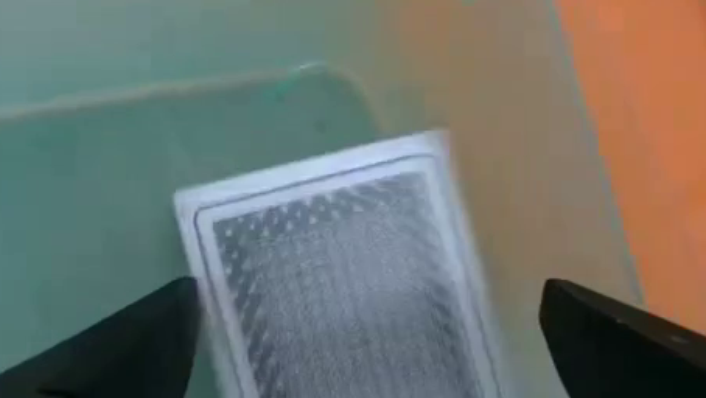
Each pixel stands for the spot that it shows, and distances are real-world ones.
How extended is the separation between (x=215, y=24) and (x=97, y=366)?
0.413 ft

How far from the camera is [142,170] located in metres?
0.144

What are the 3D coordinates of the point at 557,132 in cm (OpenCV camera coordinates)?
(8.2, -2.6, 20.6)

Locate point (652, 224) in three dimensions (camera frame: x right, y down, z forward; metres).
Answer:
(0.122, 0.011, 0.211)

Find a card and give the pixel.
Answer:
(349,305)

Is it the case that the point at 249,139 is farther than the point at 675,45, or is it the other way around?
the point at 675,45

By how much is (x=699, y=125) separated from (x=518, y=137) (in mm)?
88

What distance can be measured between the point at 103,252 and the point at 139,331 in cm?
7.0

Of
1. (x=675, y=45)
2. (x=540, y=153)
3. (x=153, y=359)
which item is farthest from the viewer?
(x=675, y=45)

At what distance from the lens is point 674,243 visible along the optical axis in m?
0.208

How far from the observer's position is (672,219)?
0.213 m

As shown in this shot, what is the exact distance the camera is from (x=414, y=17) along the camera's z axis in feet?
0.625

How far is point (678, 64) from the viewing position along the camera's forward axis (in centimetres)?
22.7

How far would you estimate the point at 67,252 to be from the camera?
0.132 meters

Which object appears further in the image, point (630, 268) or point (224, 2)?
point (630, 268)

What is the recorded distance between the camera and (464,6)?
0.201 metres

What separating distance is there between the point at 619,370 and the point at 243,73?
131 mm

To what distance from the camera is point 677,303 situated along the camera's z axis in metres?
0.199
